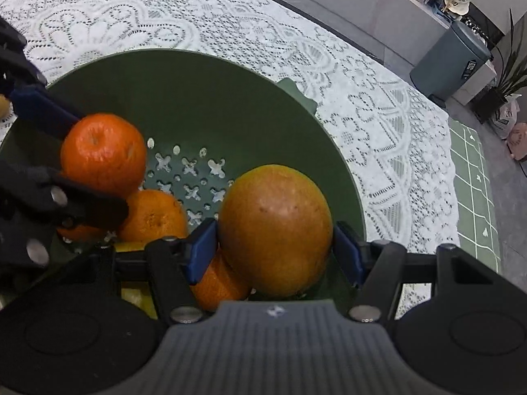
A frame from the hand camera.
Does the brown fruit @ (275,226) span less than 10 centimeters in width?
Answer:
yes
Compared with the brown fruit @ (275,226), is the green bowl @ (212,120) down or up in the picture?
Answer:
up
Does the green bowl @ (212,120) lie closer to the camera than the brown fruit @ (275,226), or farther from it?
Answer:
farther
